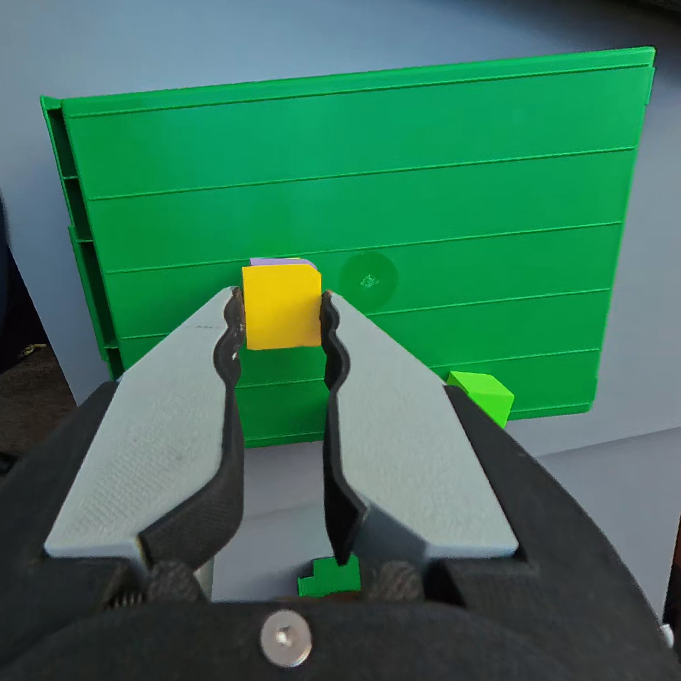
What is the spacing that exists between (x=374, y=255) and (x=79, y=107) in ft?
0.489

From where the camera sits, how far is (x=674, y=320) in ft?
1.293

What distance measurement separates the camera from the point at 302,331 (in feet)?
0.483

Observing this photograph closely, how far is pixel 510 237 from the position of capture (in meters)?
0.232

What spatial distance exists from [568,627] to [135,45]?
1.082ft

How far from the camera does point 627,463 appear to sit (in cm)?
52.2

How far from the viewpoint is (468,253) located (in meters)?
0.230

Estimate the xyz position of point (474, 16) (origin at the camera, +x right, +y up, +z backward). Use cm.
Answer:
(8.0, 20.2, -28.5)

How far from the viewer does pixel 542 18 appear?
29.4 cm

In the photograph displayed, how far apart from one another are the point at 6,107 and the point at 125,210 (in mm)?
150

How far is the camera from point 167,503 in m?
0.066

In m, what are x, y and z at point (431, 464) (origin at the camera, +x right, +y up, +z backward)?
(0.015, -0.022, -0.079)

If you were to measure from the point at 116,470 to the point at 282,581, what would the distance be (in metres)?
0.514

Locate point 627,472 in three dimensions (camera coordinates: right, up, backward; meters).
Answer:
(0.307, -0.145, -0.527)

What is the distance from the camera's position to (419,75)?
19.8 cm

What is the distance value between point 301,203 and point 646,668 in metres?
0.190

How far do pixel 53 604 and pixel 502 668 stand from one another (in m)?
0.054

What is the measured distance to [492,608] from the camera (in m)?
0.060
